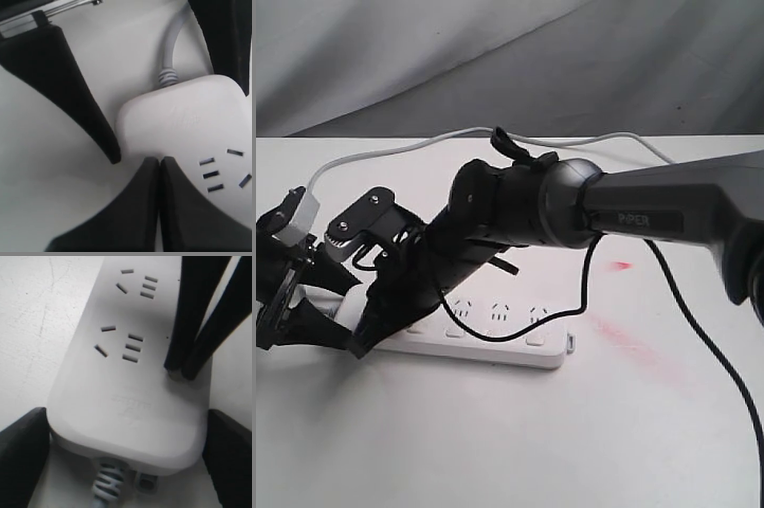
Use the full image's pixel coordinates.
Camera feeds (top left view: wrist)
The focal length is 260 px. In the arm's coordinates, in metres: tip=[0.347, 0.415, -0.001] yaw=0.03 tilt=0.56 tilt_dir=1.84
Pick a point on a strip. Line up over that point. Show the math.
Strip: pixel (199, 117)
Spot straight below the gripper: (161, 189)
Gap right in the image: about 0.019 m
Gap up in the image: about 0.033 m
Image right, in the arm's axes = (cos(yaw), sin(yaw)) = (cos(0.03), sin(0.03)) = (1.000, 0.030)
Image up, in the arm's axes = (-sin(yaw), cos(yaw)) = (-0.030, 1.000)
Move = gap right * image right + gap up * image up = 0.019 * (1.000, 0.030) + 0.033 * (-0.030, 1.000) = (0.018, 0.034) m
Target = tip + move = (0.347, 0.415) + (0.018, 0.034) = (0.365, 0.449) m
Distance to move = sqrt(0.018^2 + 0.034^2) = 0.038 m
Lined up already (within 0.02 m)? 0.038 >= 0.02, so no
